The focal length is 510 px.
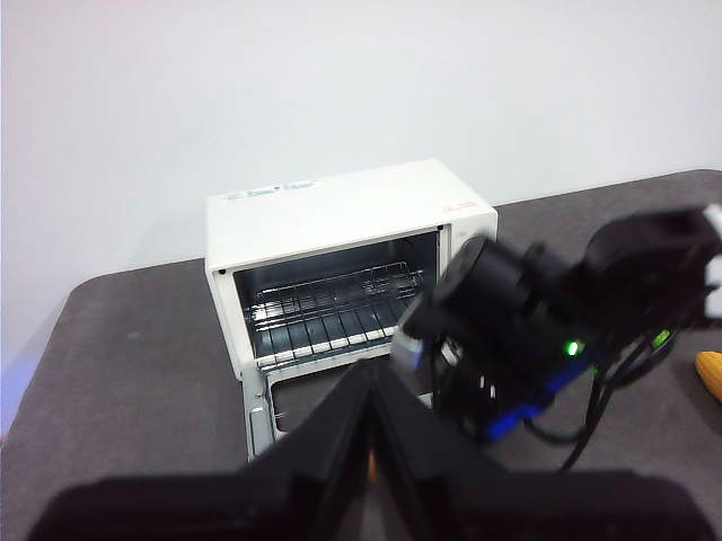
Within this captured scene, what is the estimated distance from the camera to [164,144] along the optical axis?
879 mm

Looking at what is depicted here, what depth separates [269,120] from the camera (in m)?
0.899

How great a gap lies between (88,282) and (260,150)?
40.1cm

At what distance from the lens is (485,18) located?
2.943 feet

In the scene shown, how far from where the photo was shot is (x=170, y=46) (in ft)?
2.645

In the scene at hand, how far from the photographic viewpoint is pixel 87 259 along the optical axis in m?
0.947

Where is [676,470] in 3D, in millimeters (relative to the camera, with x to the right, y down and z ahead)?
(326, 212, 546)

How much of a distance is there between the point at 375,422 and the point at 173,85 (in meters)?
0.861

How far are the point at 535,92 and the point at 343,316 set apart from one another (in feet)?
1.959

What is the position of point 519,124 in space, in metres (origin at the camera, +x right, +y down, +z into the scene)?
(0.297, -0.291, 1.018)

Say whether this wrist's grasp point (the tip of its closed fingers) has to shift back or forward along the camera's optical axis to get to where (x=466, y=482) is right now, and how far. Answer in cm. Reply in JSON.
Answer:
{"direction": "back", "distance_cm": 6.7}

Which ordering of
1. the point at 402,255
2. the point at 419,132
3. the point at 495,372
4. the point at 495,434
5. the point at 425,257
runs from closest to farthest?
the point at 495,372, the point at 495,434, the point at 425,257, the point at 402,255, the point at 419,132

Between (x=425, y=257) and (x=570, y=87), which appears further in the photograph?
(x=570, y=87)

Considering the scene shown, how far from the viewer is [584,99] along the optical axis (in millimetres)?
1023

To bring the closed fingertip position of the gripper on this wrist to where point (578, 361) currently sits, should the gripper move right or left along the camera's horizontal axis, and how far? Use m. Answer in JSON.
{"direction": "right", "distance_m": 0.138}

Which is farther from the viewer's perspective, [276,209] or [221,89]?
[221,89]

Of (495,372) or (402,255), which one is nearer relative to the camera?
(495,372)

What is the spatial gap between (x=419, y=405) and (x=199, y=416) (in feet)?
2.029

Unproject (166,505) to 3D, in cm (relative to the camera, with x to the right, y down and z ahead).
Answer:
(-2.1, 2.4, 5.4)

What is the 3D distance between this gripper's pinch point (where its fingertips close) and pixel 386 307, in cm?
63.1

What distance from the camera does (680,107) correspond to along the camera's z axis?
42.73 inches

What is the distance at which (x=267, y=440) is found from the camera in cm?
55.8

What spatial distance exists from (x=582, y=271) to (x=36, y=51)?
32.89 inches

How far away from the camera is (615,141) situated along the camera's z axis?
109.2 cm

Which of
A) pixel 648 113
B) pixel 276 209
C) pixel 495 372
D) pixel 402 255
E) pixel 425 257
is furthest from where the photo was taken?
pixel 648 113

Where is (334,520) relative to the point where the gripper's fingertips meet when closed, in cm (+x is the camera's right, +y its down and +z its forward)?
(-0.6, 0.9, -4.3)

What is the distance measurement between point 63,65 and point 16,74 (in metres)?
0.070
